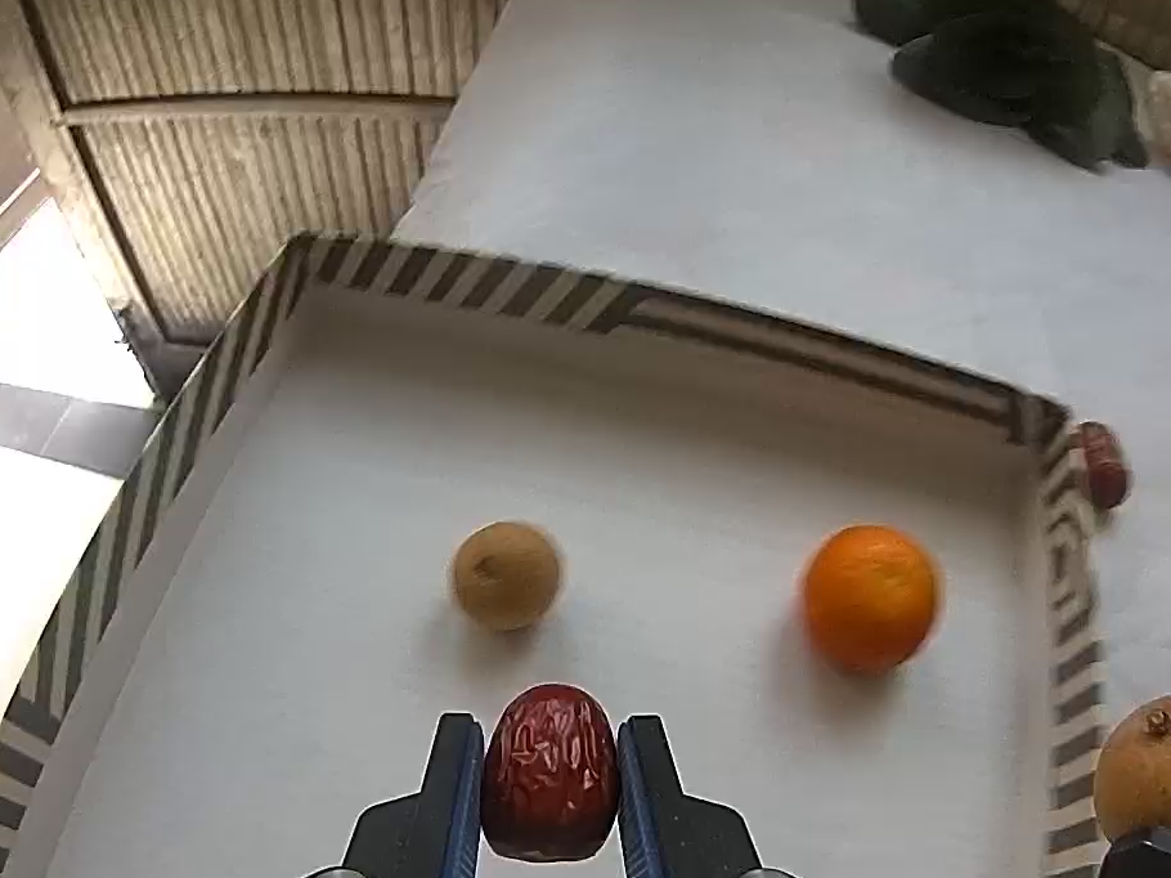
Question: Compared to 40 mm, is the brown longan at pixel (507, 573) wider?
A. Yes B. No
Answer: B. No

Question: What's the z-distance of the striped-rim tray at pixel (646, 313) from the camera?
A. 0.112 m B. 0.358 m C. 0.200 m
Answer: C. 0.200 m

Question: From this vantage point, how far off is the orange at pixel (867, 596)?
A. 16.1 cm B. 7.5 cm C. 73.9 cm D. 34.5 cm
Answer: A. 16.1 cm

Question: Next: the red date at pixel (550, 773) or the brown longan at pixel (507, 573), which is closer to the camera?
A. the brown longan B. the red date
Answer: B. the red date

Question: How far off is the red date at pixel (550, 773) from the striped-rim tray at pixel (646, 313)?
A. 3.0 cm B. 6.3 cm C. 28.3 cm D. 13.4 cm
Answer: D. 13.4 cm

